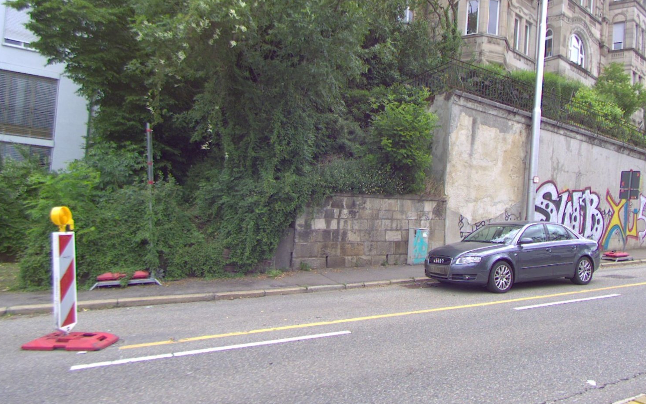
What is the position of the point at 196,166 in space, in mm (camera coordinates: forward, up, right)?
(15301, 1206, -4483)

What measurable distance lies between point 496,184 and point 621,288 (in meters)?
5.51

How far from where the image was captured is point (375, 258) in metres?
11.3

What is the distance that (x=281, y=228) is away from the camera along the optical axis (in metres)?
10.0

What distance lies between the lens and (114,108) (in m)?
16.5

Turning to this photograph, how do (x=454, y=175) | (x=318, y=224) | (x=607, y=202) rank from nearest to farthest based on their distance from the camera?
(x=318, y=224) < (x=454, y=175) < (x=607, y=202)

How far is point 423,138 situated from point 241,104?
16.9 feet

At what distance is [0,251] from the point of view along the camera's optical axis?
1182 cm

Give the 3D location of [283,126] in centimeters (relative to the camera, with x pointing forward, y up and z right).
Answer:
(1046, 176, -97)

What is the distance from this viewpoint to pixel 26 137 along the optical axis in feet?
60.8

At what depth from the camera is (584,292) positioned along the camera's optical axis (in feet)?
26.8

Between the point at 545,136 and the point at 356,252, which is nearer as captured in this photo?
the point at 356,252

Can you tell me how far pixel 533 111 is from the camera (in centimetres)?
1379

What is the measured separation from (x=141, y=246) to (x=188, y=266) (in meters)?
1.00

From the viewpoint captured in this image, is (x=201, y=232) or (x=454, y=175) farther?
(x=454, y=175)

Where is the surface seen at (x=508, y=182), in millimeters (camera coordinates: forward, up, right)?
(13744, 591, 6030)

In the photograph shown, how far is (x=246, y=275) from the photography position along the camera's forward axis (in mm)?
9355

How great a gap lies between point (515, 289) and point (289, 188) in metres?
5.29

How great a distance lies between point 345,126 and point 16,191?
1019 centimetres

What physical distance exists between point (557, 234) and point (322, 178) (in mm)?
5665

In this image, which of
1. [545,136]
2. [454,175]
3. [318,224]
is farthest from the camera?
[545,136]

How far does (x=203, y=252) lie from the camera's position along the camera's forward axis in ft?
30.3

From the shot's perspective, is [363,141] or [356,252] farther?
[363,141]
